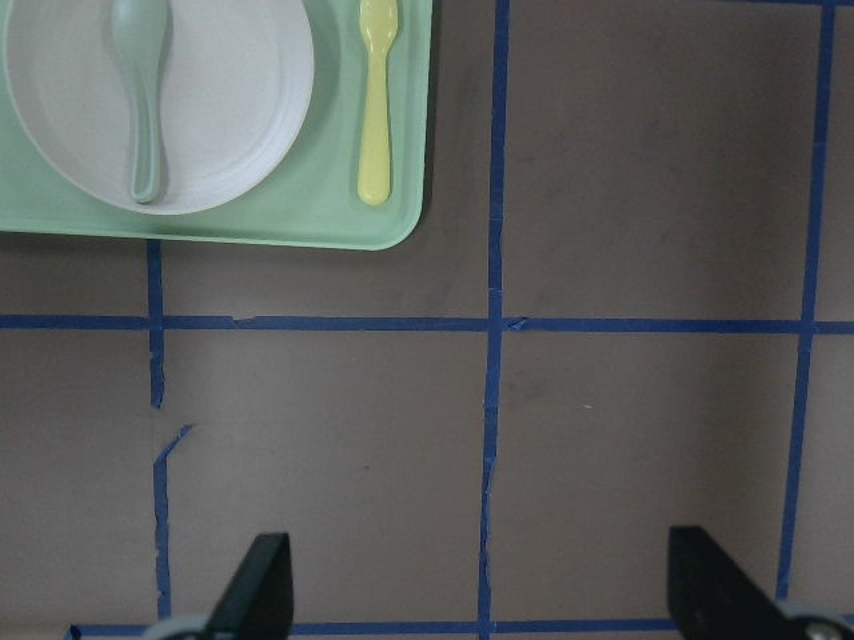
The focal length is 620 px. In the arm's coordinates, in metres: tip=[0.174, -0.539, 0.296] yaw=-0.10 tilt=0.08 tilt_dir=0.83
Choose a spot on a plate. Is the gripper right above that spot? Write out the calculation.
Plate: at (254, 95)
Where the gripper would land: (429, 384)
Gap right in the image ≈ -0.118 m
Gap up in the image ≈ 0.207 m
Image right, in the arm's axes = (cos(yaw), sin(yaw)) = (cos(-0.10), sin(-0.10)) = (0.995, -0.100)
Image up, in the arm's axes = (-sin(yaw), cos(yaw)) = (0.100, 0.995)
Move = gap right × image right + gap up × image up = -0.118 × (0.995, -0.100) + 0.207 × (0.100, 0.995) = (-0.097, 0.218) m
New position = tip + move = (0.174, -0.539) + (-0.097, 0.218) = (0.077, -0.321) m
Distance to move = √((-0.097)² + 0.218²) = 0.239 m
Lined up (within 0.02 m)? 0.239 ≥ 0.02, so no
